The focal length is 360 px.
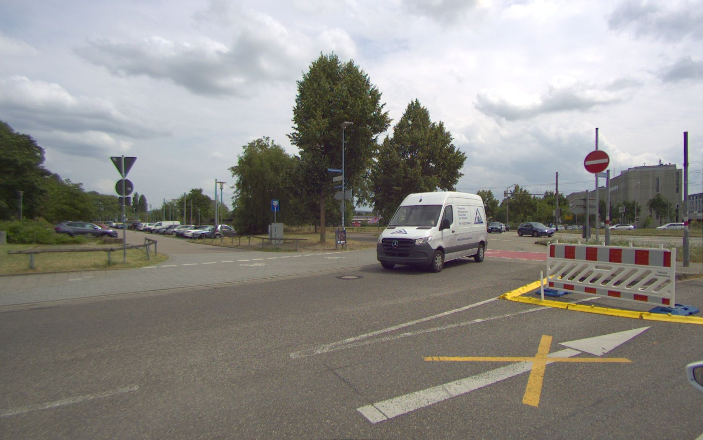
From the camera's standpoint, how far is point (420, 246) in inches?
439

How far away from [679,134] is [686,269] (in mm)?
5482

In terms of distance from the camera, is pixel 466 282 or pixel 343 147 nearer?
pixel 466 282

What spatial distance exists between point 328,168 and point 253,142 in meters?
36.4

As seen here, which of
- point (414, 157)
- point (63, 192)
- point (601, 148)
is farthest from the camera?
point (63, 192)

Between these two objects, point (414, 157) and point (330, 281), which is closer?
point (330, 281)

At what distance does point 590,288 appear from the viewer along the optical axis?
698cm

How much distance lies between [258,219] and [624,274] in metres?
42.3

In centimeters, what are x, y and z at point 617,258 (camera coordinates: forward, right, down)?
(663, 483, 63)

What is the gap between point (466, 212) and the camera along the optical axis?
44.0ft

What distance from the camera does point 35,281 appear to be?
8.94m

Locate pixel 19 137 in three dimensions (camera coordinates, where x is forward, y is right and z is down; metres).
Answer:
(61.09, -56.79, -13.90)

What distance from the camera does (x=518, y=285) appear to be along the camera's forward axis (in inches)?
310

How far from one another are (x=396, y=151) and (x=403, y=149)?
0.65 metres

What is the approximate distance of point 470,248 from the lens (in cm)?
1364

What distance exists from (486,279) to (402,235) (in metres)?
3.15

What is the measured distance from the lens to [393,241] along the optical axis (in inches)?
459

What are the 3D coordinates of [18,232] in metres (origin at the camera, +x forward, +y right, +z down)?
(23.60, -22.01, 0.60)

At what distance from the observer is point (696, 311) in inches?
233

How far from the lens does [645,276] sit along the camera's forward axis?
29.2 ft

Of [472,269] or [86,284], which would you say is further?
[472,269]

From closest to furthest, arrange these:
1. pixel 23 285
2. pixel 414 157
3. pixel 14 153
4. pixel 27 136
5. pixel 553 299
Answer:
pixel 553 299 < pixel 23 285 < pixel 414 157 < pixel 14 153 < pixel 27 136

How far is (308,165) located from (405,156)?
10991 millimetres
